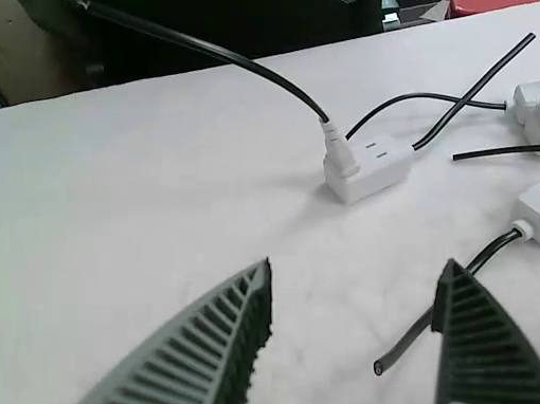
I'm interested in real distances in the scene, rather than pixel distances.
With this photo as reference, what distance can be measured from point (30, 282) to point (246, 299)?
226mm

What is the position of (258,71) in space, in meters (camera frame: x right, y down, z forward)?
(-0.005, -0.060, 0.218)

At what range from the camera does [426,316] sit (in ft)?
0.73

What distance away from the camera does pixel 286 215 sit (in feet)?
0.96

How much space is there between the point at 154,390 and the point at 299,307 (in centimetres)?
16.1

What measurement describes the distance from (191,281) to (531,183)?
0.674ft

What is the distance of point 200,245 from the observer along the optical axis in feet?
0.94

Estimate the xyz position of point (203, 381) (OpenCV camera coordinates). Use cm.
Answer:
(-1.2, 3.3, 9.0)

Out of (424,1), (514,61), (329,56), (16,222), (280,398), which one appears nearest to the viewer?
(280,398)

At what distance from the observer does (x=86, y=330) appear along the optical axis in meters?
0.26

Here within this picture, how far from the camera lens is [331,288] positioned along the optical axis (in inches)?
9.72

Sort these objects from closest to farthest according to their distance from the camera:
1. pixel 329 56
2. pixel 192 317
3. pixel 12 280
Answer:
pixel 192 317, pixel 12 280, pixel 329 56

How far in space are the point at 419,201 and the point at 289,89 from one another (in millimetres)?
111

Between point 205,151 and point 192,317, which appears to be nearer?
point 192,317

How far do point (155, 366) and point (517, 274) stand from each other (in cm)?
20.1

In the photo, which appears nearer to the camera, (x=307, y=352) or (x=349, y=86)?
(x=307, y=352)

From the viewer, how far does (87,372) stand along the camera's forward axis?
0.24 metres

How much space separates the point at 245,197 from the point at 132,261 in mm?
79

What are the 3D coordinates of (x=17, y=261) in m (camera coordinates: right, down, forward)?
(-0.155, 0.037, 0.307)

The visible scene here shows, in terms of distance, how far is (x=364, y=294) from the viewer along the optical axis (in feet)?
0.79

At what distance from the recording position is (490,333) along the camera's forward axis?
0.10 meters

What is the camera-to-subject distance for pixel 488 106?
1.070ft

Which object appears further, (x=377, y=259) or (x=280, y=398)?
(x=377, y=259)
